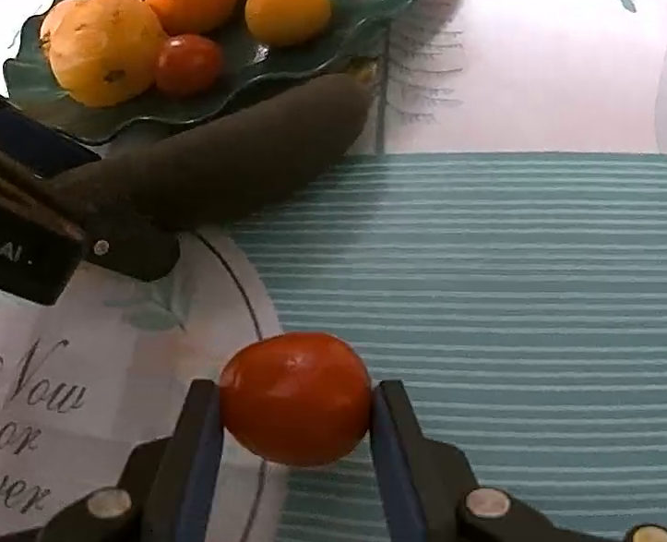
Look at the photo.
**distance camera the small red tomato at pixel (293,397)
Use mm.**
111 millimeters

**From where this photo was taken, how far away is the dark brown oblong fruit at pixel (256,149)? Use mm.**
175 millimeters

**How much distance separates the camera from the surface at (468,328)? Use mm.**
155 millimeters

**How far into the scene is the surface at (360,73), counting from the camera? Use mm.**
199 millimeters

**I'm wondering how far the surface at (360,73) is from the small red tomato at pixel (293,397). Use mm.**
133 millimeters

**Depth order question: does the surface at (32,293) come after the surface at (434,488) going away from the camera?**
yep

